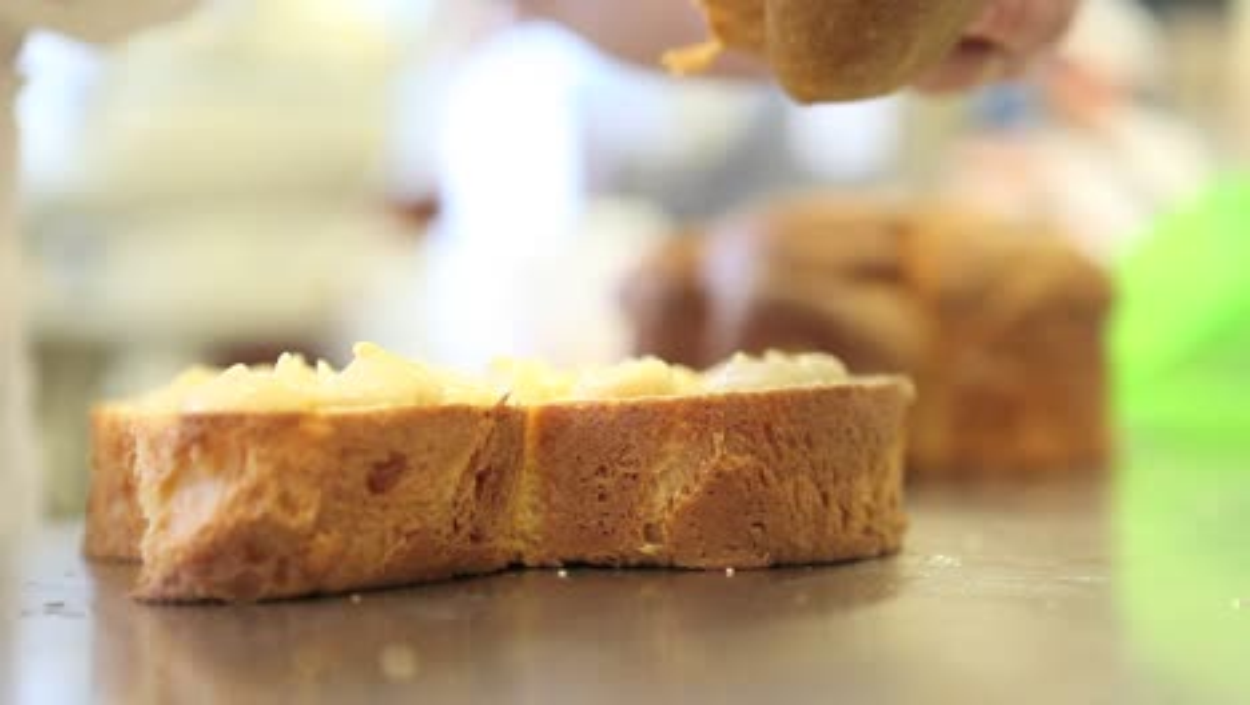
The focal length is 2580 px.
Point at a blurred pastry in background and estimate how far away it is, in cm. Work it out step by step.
Pixel: (906, 319)
Endpoints: (655, 255), (1104, 377)
Size in the image = √((1104 - 655)² + (377 - 255)²) = 465 px
Physical size ≈ 15.2 cm
Depth = focal length × physical size / size in the image = 2580 × 15.2 / 465 = 84.3 cm
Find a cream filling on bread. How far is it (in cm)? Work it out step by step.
Pixel: (471, 391)
Endpoints: (134, 401), (845, 375)
Size in the image = √((845 - 134)² + (401 - 375)²) = 711 px
Physical size ≈ 13.8 cm
Depth = focal length × physical size / size in the image = 2580 × 13.8 / 711 = 50.1 cm
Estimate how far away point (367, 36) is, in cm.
108.8
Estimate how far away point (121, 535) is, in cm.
54.5
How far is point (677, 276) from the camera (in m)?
0.853
